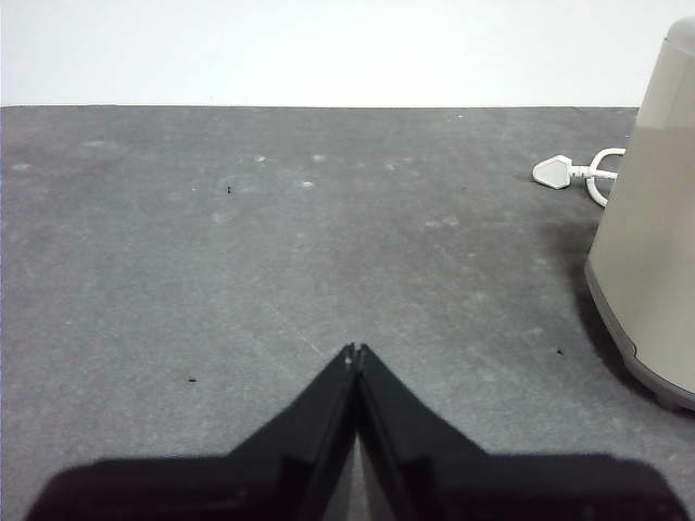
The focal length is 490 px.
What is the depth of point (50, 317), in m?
0.313
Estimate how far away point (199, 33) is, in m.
0.659
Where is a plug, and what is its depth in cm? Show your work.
Pixel: (551, 173)
Endpoints: (552, 157), (552, 187)
Size in pixels = 187 − 157 = 30 px
Actual size ≈ 3.0 cm
Distance from the camera = focal length × actual size ÷ size in pixels = 490 × 3.0 ÷ 30 = 49.0 cm
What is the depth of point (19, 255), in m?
0.369
